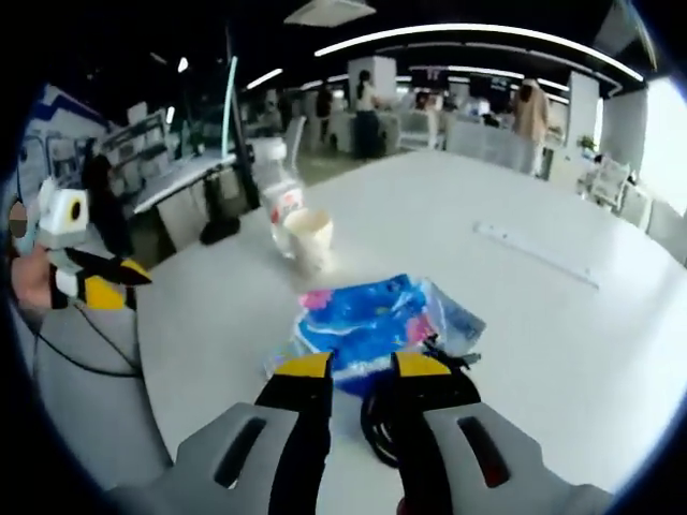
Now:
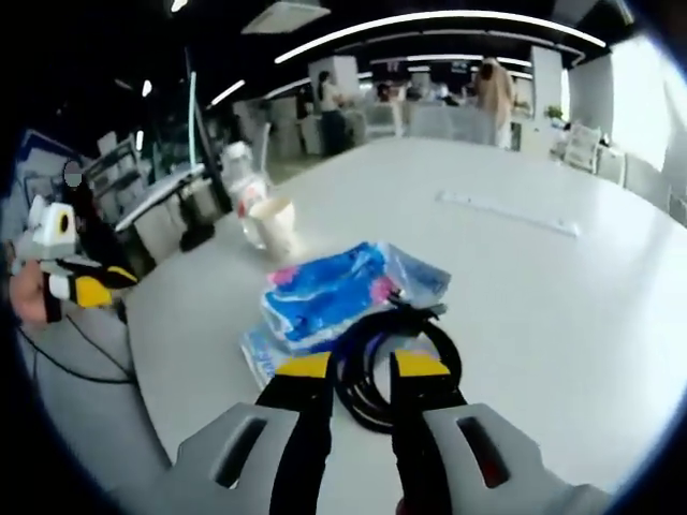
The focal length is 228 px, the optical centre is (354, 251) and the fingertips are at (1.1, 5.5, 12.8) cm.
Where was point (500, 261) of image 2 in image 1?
[529, 308]
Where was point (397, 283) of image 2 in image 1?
[435, 327]
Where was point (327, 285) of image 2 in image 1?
[366, 322]
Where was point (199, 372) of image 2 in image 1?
[214, 384]
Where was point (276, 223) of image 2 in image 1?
[312, 239]
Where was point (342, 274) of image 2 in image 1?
[379, 307]
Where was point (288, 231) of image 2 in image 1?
[323, 248]
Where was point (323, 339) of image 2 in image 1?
[355, 375]
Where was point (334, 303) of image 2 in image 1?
[369, 339]
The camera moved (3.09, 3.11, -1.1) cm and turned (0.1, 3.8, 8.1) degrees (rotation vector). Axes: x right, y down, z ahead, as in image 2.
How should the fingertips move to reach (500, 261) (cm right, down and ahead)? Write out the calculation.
In image 1: (529, 308)
Lens distortion: too large to triangulate
Estimated depth ≈ 25.4 cm
Right of the camera ≈ 19.2 cm
Down from the camera ≈ 1.3 cm
Offset = (right, down, depth) - fingertips = (19.2, 1.3, 25.4) - (1.1, 5.5, 12.8) = (18.1, -4.2, 12.6) cm
Would the fingertips close on that exact spot? no
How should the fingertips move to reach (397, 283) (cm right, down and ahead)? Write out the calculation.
In image 1: (435, 327)
Lens distortion: too large to triangulate
Estimated depth ≈ 21.7 cm
Right of the camera = (x - centre x) × depth / focal length = (397 - 354) × 21.7 / 228 = 4.1 cm
Down from the camera = (y - centre y) × depth / focal length = (283 - 251) × 21.7 / 228 = 3.0 cm
Offset = (right, down, depth) - fingertips = (4.1, 3.0, 21.7) - (1.1, 5.5, 12.8) = (3.0, -2.5, 8.9) cm
Would the fingertips close on that exact spot? no
